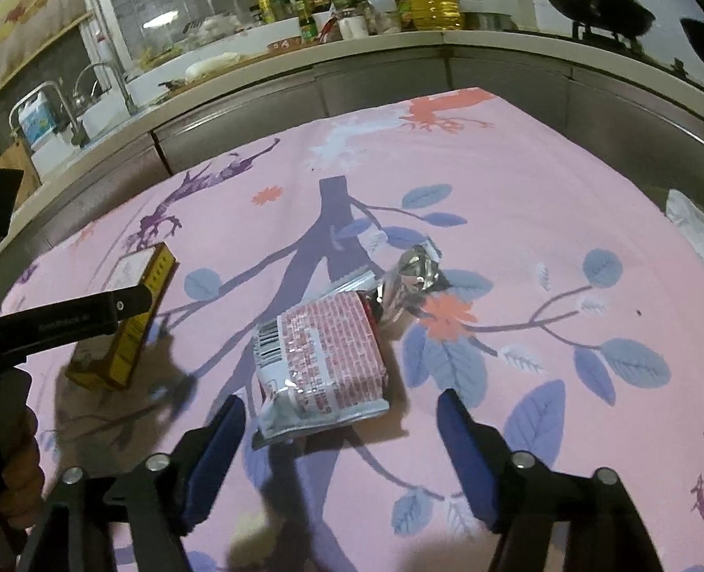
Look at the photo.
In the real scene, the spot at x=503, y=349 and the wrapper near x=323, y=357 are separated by 8.2 cm, point to point.
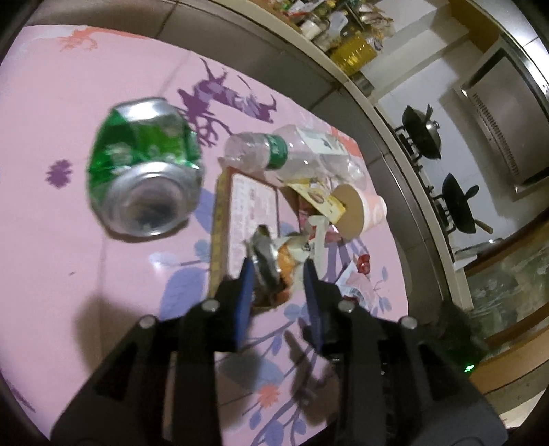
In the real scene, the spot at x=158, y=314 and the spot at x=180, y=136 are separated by 13.1 cm, point to point.
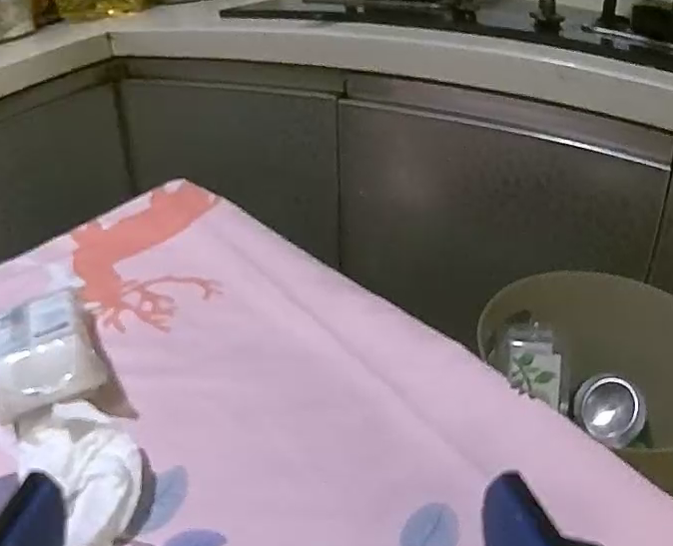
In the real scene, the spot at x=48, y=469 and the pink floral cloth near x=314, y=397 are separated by 15.0 cm, point to point.
